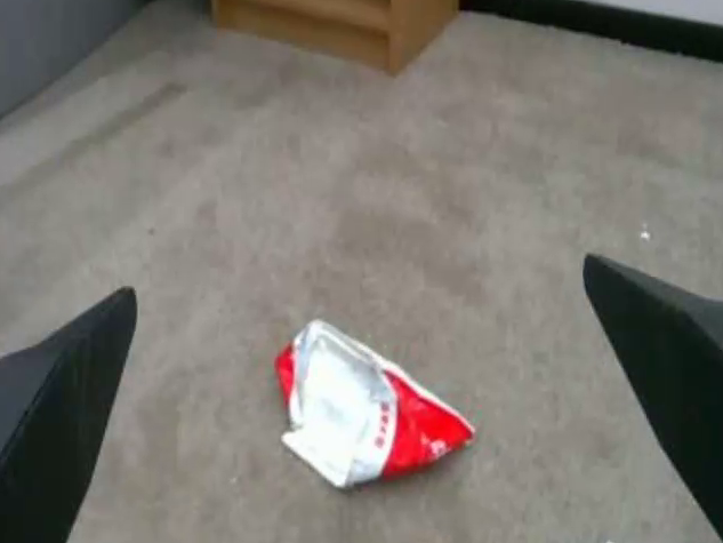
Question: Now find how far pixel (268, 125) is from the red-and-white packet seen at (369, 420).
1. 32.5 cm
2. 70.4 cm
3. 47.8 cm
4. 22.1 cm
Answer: 3

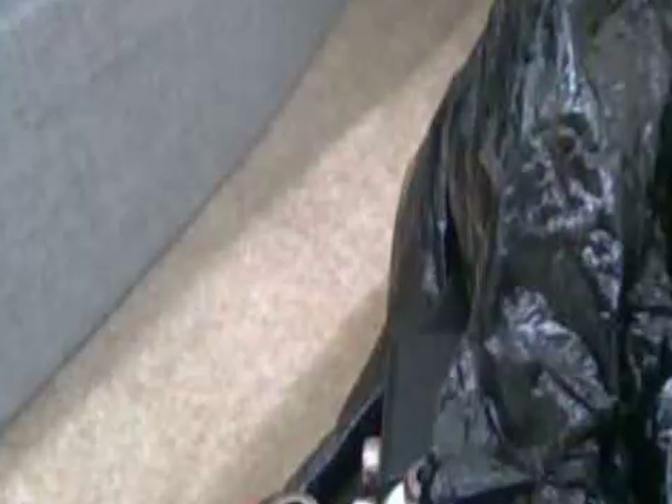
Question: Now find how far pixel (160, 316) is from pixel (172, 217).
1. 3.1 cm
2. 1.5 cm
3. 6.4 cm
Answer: 3

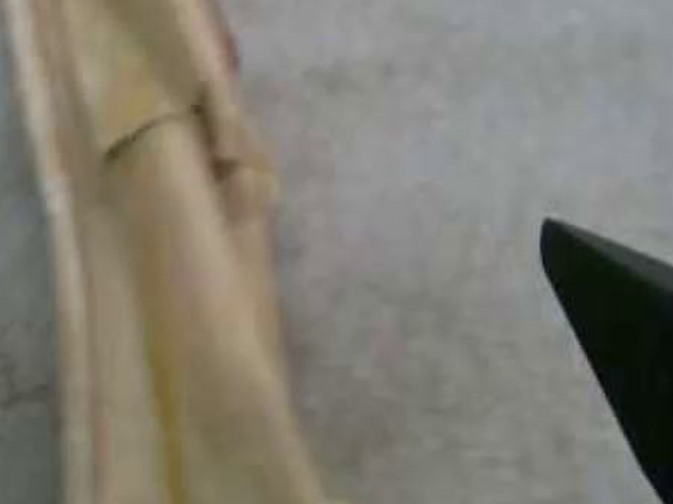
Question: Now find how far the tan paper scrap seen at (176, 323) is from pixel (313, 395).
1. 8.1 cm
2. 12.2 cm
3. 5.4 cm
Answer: 3

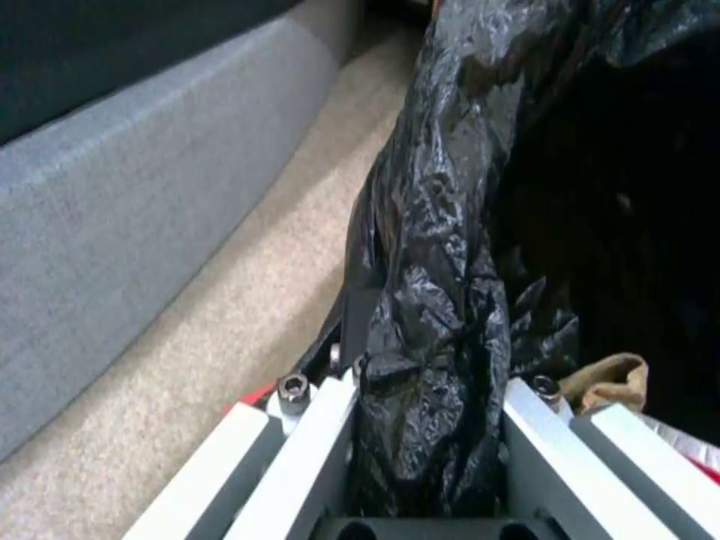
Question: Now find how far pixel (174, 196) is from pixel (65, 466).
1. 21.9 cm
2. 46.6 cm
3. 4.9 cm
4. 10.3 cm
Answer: 1

